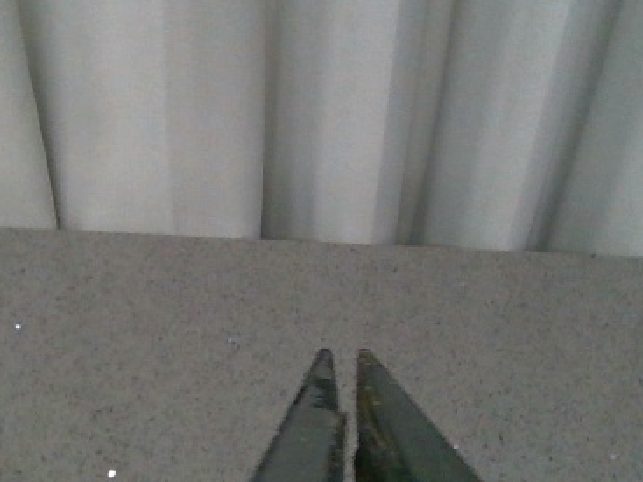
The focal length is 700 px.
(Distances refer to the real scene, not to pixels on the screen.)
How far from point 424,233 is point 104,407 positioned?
337mm

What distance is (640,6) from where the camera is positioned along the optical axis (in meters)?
0.540

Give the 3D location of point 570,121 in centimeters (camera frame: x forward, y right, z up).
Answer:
(57.0, 19.9, 9.6)

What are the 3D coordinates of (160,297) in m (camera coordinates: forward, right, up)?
(0.529, -0.124, -0.043)

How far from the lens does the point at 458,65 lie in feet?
1.837

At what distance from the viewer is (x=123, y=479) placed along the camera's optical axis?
1.304 ft

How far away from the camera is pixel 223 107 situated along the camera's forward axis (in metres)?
0.526

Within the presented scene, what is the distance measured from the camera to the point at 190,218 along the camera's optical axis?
23.20 inches

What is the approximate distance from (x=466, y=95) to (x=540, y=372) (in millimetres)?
223

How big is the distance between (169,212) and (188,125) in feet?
0.299

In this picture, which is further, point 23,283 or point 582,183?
point 582,183

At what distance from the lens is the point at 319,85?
538mm

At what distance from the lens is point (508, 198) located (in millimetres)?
597

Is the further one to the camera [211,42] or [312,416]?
[211,42]

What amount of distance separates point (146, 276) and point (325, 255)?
0.488ft

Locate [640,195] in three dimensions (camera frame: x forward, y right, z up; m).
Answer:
(0.607, 0.269, 0.039)

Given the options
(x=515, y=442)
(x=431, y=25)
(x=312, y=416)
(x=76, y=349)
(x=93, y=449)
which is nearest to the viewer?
(x=312, y=416)

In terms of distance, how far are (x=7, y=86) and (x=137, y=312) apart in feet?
0.641

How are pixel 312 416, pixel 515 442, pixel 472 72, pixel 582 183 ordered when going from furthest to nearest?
1. pixel 582 183
2. pixel 472 72
3. pixel 515 442
4. pixel 312 416

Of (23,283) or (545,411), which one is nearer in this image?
(545,411)

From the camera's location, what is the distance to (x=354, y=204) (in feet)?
1.949

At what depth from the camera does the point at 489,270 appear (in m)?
0.589

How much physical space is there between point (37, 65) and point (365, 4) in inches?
9.88
